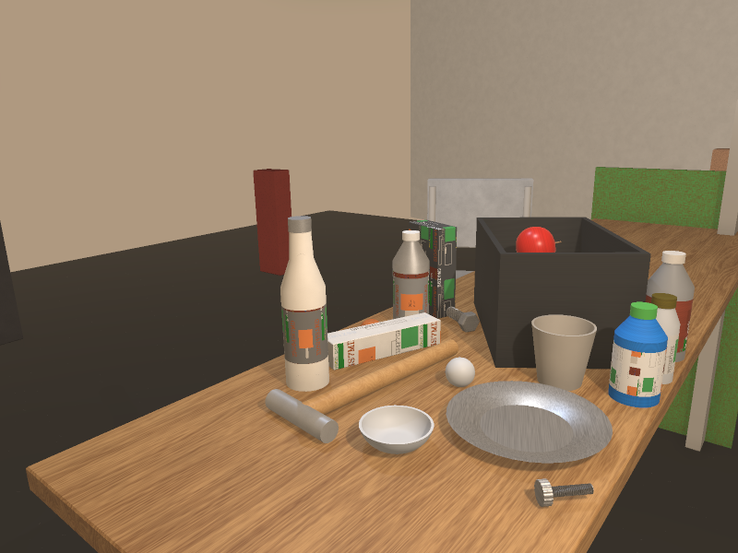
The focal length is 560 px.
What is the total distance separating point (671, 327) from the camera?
73.5 centimetres

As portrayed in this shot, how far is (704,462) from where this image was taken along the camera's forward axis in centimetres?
181.5

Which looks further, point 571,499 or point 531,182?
point 531,182

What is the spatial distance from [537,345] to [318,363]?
0.292 metres

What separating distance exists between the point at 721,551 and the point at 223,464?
1448mm

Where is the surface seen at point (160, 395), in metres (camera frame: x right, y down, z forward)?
(-0.867, 0.495, 2.329)

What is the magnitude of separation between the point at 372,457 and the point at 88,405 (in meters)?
2.036

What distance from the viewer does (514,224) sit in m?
1.050

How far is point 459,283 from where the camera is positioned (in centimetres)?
124.0

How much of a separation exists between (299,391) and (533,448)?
31.2cm

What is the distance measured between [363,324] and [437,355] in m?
0.141

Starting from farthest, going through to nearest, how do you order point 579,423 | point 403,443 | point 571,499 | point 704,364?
point 704,364
point 579,423
point 403,443
point 571,499

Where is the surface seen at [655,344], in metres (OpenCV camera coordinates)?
(0.344, 0.081, 0.675)

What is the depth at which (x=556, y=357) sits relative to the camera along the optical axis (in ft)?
2.386

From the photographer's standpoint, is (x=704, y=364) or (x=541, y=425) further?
(x=704, y=364)

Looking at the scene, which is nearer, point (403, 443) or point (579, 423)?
point (403, 443)

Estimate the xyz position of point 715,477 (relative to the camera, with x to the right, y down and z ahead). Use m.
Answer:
(1.071, 0.623, 1.735)

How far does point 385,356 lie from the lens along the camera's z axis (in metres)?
0.858

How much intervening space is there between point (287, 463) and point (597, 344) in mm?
468

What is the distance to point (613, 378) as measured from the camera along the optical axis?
0.717 metres

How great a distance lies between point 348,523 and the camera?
50.6cm

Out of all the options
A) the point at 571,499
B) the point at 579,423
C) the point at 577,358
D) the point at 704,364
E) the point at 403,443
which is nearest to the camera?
the point at 571,499

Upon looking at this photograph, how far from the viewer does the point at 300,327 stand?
0.732 meters
